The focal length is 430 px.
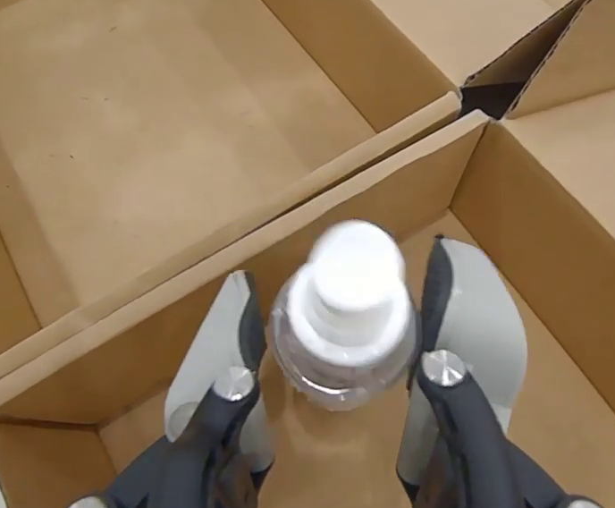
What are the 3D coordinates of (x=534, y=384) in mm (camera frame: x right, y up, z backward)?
(107, -62, -189)

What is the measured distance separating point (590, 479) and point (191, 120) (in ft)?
0.92

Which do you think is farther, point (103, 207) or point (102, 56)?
point (102, 56)

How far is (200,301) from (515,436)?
151mm

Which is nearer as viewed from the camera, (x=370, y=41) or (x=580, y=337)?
(x=580, y=337)

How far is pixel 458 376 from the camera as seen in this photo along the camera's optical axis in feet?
0.28

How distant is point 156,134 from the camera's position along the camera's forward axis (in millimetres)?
258

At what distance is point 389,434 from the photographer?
18.8cm

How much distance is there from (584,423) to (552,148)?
127mm

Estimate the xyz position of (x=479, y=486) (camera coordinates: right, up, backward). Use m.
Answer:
(0.027, -0.037, -0.064)

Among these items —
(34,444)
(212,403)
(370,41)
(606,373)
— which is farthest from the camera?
(370,41)

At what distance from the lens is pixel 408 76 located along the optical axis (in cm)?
19.8

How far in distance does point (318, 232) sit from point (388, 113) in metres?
0.10

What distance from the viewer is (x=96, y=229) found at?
0.24 meters

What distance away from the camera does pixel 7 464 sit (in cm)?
13.7

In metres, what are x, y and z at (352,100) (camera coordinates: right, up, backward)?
(0.025, 0.090, -0.253)

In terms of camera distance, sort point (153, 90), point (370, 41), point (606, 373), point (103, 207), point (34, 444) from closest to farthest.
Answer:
point (34, 444) → point (606, 373) → point (370, 41) → point (103, 207) → point (153, 90)

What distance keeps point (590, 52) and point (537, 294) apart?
0.11m

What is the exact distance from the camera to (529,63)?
169 millimetres

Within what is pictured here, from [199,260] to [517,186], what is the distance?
0.13 meters

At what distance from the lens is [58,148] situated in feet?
0.85

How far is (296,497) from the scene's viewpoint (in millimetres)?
181

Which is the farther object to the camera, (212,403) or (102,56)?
(102,56)
